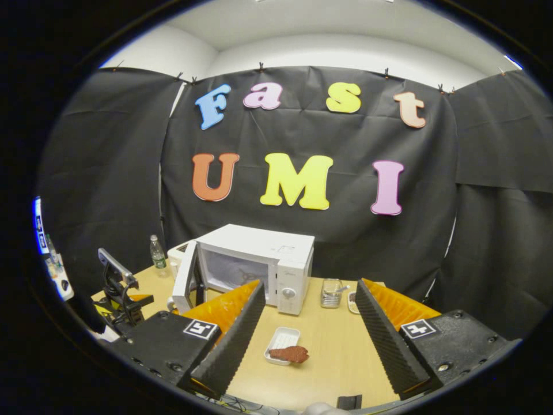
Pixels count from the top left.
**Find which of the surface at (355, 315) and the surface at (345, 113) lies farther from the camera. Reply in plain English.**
The farther one is the surface at (345, 113).

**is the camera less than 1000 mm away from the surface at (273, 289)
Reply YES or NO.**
YES.

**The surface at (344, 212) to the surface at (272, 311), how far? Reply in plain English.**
Around 618 mm, point to point.

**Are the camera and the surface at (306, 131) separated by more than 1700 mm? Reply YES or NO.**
NO.

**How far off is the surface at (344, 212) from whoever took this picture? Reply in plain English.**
Depth: 870 mm.

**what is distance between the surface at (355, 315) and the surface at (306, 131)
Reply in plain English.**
Close to 999 mm.

